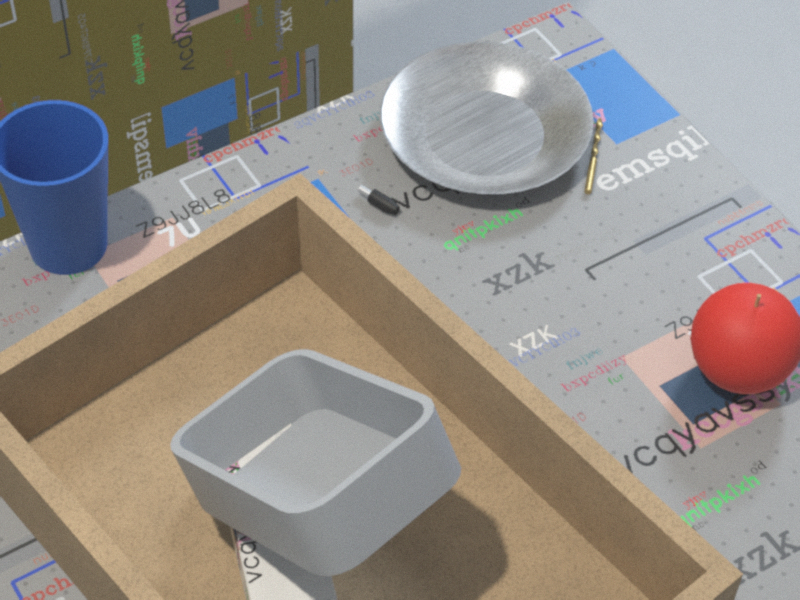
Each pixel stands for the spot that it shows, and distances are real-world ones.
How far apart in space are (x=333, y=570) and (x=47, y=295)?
34.4cm

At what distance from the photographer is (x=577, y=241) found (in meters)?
1.198

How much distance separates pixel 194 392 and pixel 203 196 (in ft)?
0.550

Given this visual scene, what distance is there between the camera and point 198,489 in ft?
3.266

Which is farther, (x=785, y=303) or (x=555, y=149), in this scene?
(x=555, y=149)

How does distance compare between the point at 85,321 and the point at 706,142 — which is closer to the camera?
the point at 85,321

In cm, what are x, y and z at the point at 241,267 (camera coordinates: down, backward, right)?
(-2.1, -112.7, -10.0)

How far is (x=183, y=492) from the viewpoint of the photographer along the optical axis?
3.490 feet

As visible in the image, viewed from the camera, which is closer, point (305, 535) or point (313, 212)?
point (305, 535)

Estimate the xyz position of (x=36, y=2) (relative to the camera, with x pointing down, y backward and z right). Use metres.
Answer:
(-0.253, -1.513, -0.309)

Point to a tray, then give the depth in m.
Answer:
(318, 459), 1.009 m

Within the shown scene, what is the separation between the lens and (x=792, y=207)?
2188mm

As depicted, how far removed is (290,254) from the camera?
1.156 metres

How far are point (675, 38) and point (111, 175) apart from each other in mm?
951

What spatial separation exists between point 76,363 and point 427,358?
0.698 feet

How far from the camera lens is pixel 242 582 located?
1.022 m

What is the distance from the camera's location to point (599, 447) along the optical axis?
1003 millimetres

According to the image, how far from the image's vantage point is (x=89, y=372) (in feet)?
3.562
